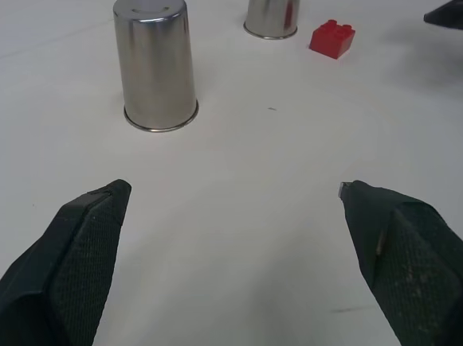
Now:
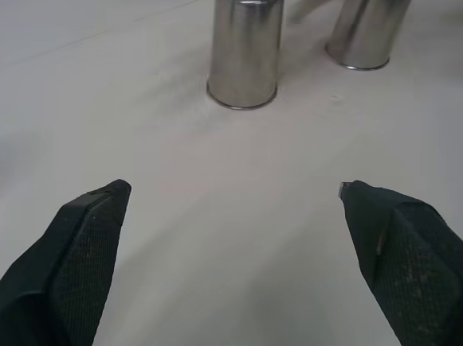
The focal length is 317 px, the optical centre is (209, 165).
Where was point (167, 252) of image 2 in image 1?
hidden
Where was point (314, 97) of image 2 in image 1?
[238, 111]
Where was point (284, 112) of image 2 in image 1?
[207, 129]
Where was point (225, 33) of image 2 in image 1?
[129, 54]
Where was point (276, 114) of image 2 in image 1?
[199, 132]
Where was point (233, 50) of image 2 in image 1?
[140, 70]
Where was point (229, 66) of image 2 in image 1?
[140, 87]
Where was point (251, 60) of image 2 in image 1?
[162, 79]
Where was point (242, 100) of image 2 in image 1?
[161, 121]
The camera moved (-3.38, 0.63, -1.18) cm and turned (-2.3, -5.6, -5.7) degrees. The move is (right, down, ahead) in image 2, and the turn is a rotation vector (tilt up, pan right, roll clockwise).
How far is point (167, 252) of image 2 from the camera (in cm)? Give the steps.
Match in image 1: hidden, so can't triangulate
Depth by eye ≈ 15.6 cm
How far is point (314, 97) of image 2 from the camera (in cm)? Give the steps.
Match in image 1: (238, 111)
Lens distortion: small
With the camera's turn undone = (238, 111) rotated by (2.3, 5.6, 5.7) degrees = (276, 102)
Disparity in x = 276 - 314 = -38 px
Pixels from centre = 276 - 209 = 67 px
Depth = (focal length × move right - pixels from centre × move ahead) / disparity = (317 × (-3.38) - 67 × (-1.18)) / (-38) = (-1071.46 - (-79.06)) / (-38) = -992.4 / (-38) = 26.1 cm
